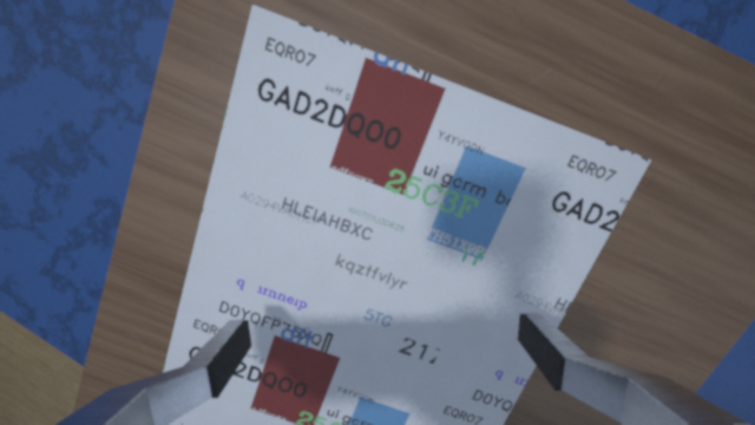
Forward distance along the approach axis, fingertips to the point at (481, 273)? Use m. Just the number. 0.018
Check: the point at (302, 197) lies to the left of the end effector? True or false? true
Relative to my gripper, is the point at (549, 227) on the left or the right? right
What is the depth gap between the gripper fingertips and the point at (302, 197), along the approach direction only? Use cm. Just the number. 2.0
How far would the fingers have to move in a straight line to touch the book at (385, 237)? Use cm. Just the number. 3.7
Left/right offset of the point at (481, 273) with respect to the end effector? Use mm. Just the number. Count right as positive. +44
